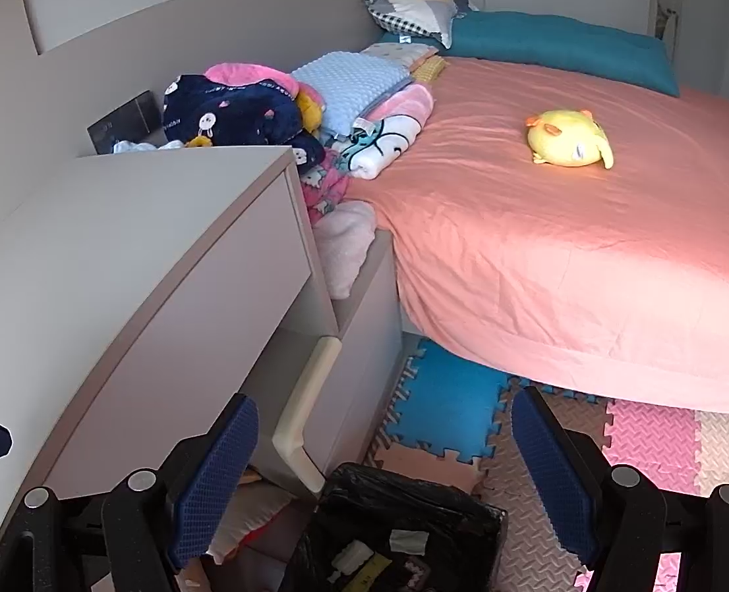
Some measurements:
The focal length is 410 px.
**Question:** Camera distance of point column 702, row 298 in inches?
**Answer:** Around 23.5 in.

**Question:** Point column 655, row 300 — depth in inches?
**Answer:** Around 25.6 in.

**Question:** Looking at this photo, is point column 294, row 210 or point column 190, row 6 farther from where the picture was taken?
**Answer:** Point column 190, row 6.

**Question:** Would point column 212, row 326 be farther from the viewpoint than point column 183, row 14? Reply YES or NO.
**Answer:** NO.

**Question:** I'm wondering how far point column 190, row 6 is from point column 212, row 326. (in inches)
**Answer:** Around 32.4 in.

**Question:** how far is it point column 655, row 300 to point column 294, row 210
(in inches)
**Answer:** Around 27.1 in.

